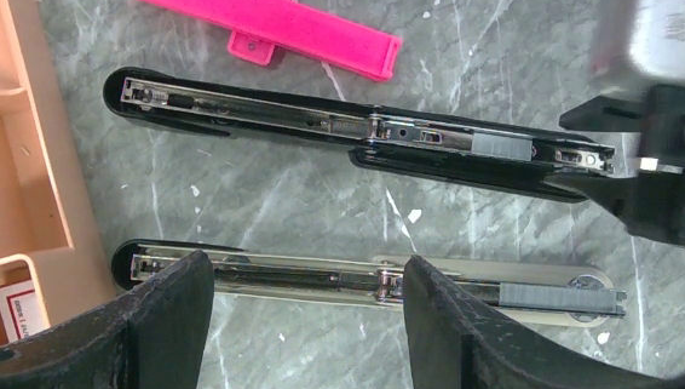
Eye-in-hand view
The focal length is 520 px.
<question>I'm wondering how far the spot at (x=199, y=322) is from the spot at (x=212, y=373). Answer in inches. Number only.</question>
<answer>7.2</answer>
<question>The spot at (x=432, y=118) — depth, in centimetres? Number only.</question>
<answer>29.0</answer>
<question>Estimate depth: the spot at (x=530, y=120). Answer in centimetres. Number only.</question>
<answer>32.5</answer>
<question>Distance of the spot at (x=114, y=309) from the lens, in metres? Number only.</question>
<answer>0.097</answer>
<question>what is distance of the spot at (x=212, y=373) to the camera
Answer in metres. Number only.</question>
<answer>0.294</answer>
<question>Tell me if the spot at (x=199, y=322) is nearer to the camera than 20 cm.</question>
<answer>Yep.</answer>
